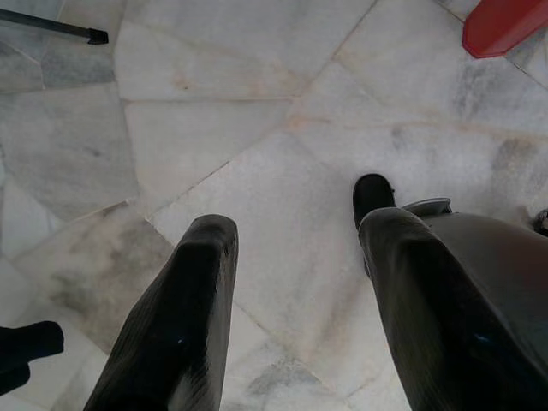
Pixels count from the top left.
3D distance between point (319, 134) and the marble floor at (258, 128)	115 millimeters
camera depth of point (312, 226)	649 millimeters
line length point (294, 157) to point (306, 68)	162 millimeters
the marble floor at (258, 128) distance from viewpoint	647 millimeters
